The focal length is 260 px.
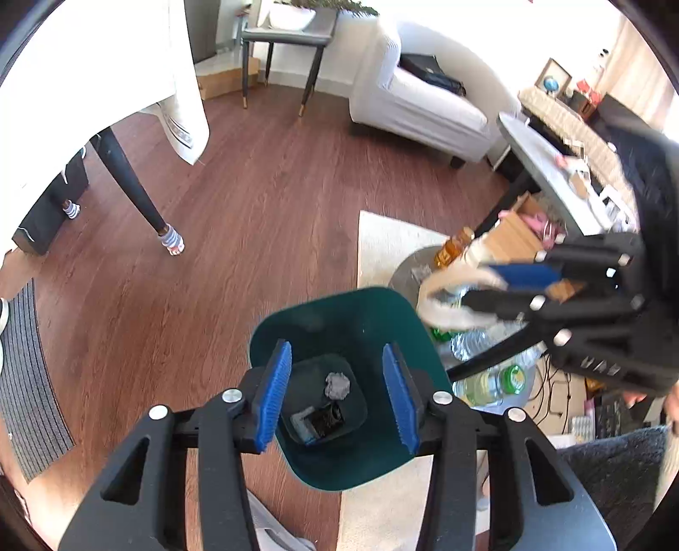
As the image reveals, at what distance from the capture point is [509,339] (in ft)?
0.884

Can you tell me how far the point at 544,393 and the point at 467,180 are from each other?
1067 millimetres

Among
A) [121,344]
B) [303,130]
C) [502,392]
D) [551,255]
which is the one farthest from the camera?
[303,130]

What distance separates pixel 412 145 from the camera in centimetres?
119.4

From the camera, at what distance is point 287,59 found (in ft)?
3.765

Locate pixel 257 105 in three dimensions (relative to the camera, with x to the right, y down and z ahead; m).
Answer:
(-0.412, -0.905, 1.080)

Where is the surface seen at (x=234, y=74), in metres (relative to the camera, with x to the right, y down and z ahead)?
(-0.608, -1.228, 1.095)

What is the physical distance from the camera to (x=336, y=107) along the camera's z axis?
1243 mm

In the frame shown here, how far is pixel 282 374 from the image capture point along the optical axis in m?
0.100

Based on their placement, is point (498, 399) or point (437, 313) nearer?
point (437, 313)

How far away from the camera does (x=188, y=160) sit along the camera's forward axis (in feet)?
1.206

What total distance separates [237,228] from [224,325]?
282mm

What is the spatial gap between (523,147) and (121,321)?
800 millimetres

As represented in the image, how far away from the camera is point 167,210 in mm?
649

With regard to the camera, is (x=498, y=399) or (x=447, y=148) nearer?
(x=498, y=399)

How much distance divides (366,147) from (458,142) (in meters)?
0.432

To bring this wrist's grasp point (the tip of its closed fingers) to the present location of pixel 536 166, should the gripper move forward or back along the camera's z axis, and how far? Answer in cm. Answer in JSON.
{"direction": "forward", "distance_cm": 3.7}

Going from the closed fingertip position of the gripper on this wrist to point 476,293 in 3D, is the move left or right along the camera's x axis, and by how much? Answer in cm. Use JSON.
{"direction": "right", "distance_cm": 8.1}

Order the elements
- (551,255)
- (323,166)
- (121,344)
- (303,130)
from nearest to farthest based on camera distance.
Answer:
(551,255) → (121,344) → (323,166) → (303,130)

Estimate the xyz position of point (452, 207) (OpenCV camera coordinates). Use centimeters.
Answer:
(48.2, -31.0, 99.0)

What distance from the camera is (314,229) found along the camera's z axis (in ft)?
2.433

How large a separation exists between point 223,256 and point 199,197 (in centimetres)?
25.3

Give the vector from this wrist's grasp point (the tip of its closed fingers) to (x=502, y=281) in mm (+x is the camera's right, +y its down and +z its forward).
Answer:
(102, -34, 8)

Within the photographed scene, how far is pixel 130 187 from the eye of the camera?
0.358 meters

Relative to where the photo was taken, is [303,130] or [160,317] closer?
[160,317]

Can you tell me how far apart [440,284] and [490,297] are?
0.101 ft

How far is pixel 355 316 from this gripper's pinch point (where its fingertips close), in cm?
27.9
